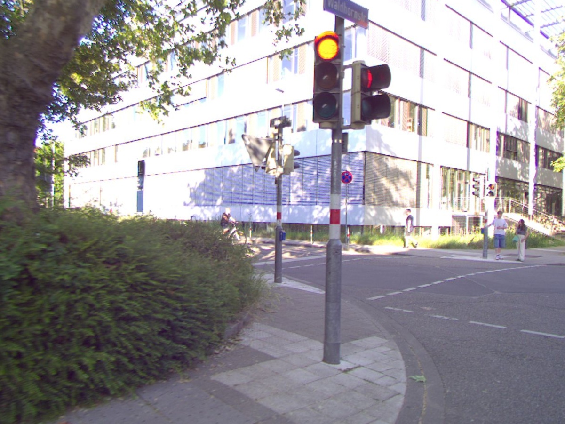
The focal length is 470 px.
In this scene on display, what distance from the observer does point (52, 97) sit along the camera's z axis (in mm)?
3654

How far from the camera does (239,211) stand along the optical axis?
3594cm

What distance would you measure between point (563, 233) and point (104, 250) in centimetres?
3381

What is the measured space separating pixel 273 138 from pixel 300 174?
846 inches

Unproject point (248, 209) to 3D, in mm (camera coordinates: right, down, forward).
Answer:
(-2612, -169, 35224)

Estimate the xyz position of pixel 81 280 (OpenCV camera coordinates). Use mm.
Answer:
(-1425, 465, 3181)

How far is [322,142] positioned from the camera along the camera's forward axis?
99.6 ft

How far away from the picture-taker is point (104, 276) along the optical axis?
132 inches

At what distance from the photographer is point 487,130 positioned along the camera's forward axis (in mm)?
40504

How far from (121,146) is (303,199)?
28351 mm

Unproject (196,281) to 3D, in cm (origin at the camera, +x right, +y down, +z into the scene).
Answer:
(-91, 71, 488)

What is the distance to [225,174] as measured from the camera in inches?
1478

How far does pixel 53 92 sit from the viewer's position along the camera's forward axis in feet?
12.0

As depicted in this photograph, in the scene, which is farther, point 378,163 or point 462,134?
point 462,134

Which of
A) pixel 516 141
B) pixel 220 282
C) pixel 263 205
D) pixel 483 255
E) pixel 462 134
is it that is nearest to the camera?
pixel 220 282

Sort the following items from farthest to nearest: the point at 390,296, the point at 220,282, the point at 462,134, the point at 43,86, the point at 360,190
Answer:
the point at 462,134
the point at 360,190
the point at 390,296
the point at 220,282
the point at 43,86

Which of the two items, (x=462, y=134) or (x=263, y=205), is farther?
(x=462, y=134)

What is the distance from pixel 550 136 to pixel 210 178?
35.8m

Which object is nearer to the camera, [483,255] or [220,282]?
[220,282]

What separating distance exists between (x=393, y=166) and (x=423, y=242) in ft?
27.6

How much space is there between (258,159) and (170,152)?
3481 cm

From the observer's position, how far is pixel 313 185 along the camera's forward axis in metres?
30.9

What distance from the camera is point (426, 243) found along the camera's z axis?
22.9m
